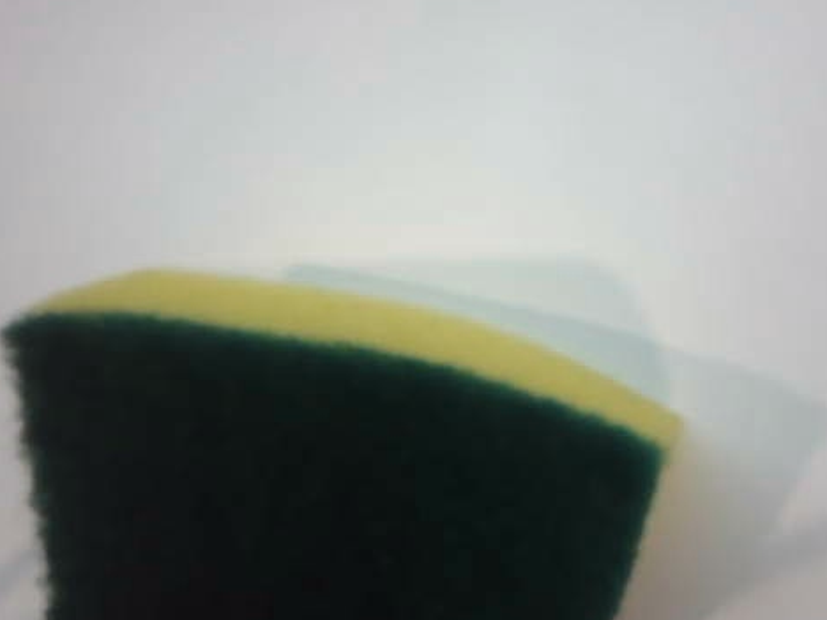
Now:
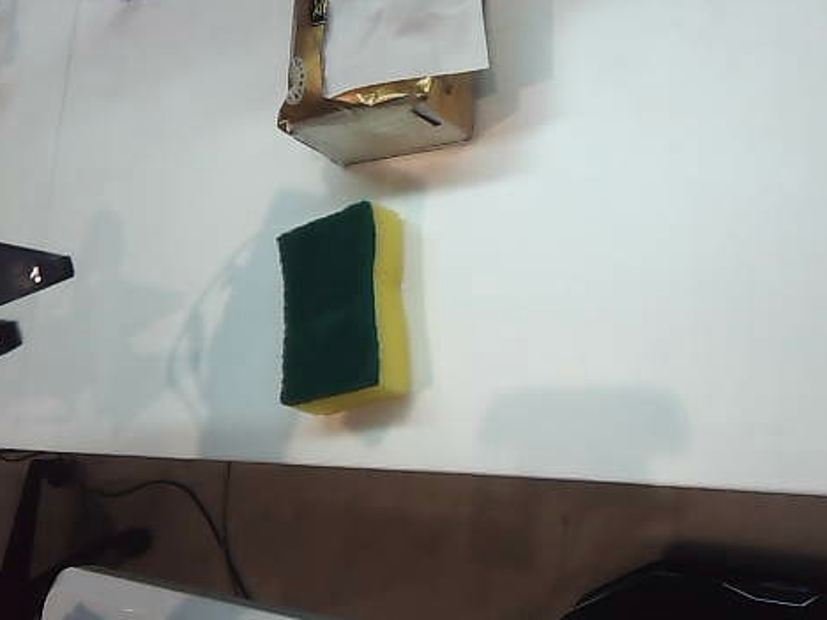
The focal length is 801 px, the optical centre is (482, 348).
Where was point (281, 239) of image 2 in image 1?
out of view
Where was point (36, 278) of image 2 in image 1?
out of view
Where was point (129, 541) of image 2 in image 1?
out of view
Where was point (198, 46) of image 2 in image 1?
out of view
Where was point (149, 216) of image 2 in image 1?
out of view
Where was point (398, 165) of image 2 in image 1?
out of view
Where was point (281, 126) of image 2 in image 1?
out of view
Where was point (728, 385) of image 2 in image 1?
out of view
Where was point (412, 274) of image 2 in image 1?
out of view
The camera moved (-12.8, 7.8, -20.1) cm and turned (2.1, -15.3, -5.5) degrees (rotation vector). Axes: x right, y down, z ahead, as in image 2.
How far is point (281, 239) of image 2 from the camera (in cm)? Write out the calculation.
Same point in image 1: out of view, so can't triangulate
Depth by eye ~ 46.2 cm
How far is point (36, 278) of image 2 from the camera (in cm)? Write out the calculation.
Same point in image 1: out of view, so can't triangulate
Depth by eye ~ 40.4 cm
